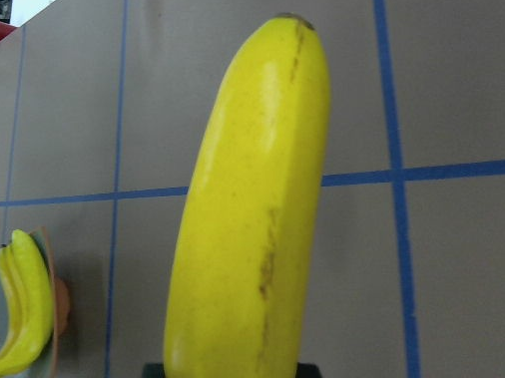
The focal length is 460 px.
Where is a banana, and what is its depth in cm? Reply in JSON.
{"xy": [246, 233], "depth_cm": 12.6}
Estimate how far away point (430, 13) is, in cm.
36.7
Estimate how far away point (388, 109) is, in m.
0.38
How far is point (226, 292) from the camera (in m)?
0.12
